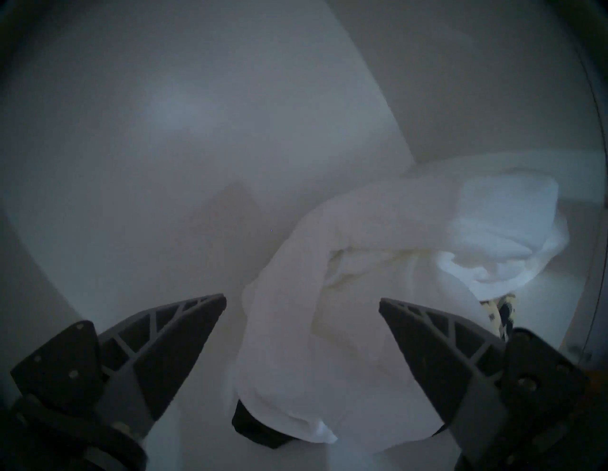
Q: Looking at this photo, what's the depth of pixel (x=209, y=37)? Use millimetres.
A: Roughly 450 millimetres.
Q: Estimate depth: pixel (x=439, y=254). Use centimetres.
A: Roughly 16.4 centimetres from the viewpoint.
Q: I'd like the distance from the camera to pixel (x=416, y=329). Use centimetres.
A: Around 8.0 centimetres.
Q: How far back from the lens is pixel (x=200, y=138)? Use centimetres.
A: I'd estimate 48.3 centimetres.
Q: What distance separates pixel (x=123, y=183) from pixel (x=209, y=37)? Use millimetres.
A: About 380 millimetres.
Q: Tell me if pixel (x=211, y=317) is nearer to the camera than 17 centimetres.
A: Yep.
